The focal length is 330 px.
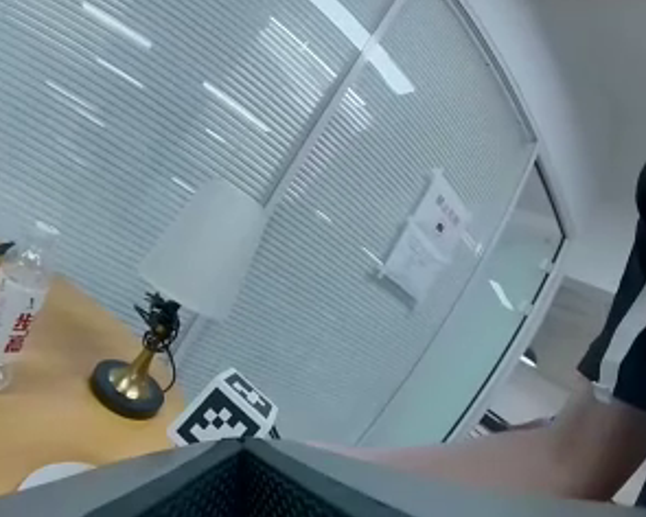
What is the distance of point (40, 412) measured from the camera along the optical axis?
11.55 inches

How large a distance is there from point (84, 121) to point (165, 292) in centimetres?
60.6

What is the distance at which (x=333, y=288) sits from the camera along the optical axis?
1.199m

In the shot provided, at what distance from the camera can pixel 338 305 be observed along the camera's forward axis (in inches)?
48.43

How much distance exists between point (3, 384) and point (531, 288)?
8.211 ft

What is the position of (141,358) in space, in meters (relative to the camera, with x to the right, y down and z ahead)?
(-0.284, 0.161, 0.456)

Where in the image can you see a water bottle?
(5, 316)

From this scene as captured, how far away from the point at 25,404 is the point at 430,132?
142.2cm

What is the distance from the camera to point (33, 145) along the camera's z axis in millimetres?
596

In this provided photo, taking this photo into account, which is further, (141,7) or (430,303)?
(430,303)

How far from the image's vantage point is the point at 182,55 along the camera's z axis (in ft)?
2.455

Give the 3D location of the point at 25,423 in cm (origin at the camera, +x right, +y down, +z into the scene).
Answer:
(-34.3, 20.1, 26.1)

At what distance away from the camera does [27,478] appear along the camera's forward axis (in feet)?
0.663

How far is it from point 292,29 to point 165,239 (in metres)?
0.822

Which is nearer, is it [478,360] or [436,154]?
[436,154]

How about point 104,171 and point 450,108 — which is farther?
point 450,108

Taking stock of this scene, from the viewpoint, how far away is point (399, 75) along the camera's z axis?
1126 mm

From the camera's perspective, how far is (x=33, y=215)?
0.629 metres
